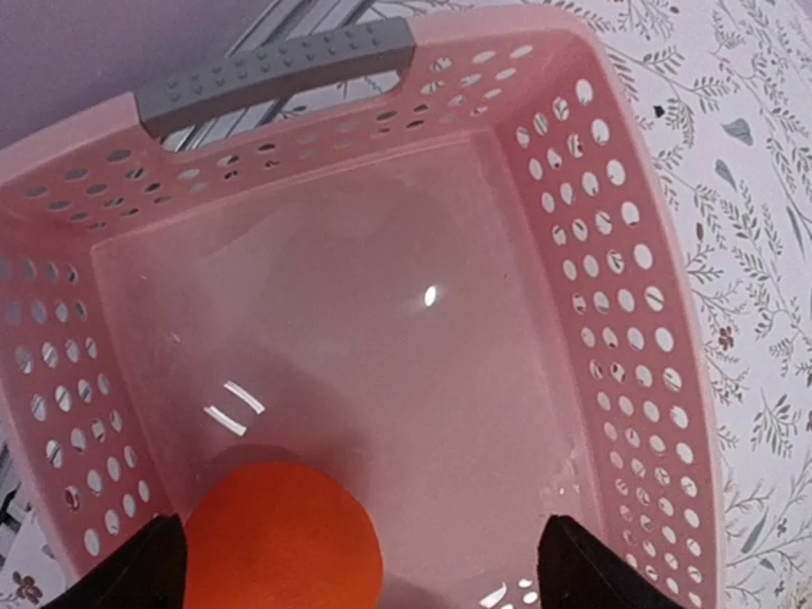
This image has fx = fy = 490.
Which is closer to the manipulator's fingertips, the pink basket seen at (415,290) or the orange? the orange
